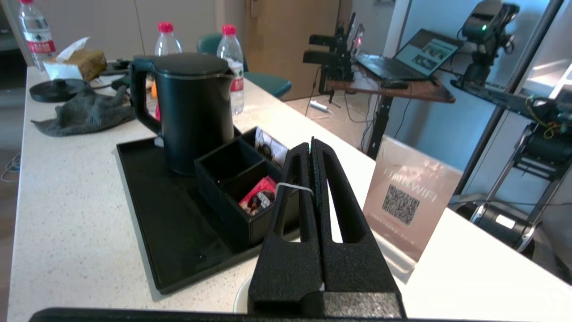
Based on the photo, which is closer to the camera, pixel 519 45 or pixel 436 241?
pixel 436 241

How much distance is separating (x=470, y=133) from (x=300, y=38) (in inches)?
68.39

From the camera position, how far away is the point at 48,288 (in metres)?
0.329

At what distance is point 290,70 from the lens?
2686 millimetres

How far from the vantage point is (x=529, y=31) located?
43.14 inches

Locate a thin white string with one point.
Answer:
[293, 186]

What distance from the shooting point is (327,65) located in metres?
1.182

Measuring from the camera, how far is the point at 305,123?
0.729m

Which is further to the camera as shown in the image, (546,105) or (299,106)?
(299,106)

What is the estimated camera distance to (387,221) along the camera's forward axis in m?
0.401

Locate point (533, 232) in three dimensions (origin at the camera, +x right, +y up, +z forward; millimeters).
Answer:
(764, -224, 880)

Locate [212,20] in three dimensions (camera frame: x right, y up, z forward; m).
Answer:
(-0.542, 1.010, 2.056)

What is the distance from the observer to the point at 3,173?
1849 mm

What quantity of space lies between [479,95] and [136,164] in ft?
3.820

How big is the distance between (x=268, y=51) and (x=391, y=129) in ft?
4.376

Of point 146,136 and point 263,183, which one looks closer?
point 263,183

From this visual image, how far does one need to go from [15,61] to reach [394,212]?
203.31 inches

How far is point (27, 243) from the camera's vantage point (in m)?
0.379
